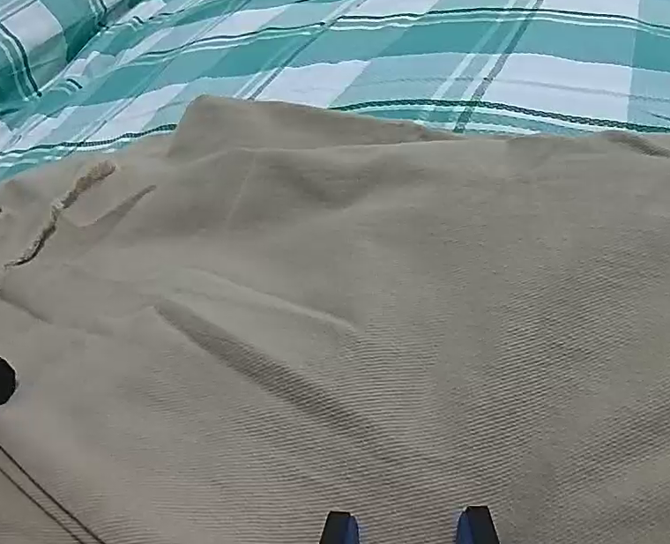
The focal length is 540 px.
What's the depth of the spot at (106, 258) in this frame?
21.3 cm
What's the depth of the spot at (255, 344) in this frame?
15.5 cm
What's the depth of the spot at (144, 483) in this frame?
13.0 cm
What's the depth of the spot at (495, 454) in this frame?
11.2 cm
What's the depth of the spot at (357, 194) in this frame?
19.8 cm
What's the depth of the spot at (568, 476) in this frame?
10.3 cm
